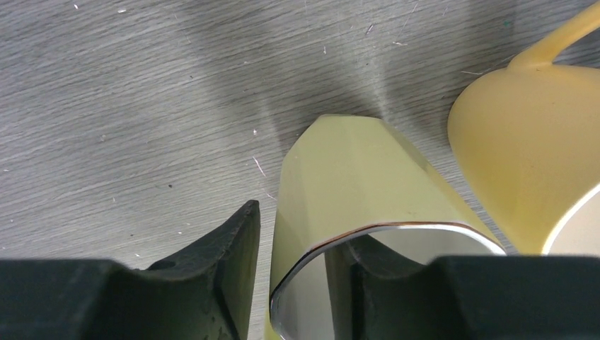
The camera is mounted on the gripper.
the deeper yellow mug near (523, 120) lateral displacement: right 96 millimeters
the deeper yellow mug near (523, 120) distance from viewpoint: 124 millimeters
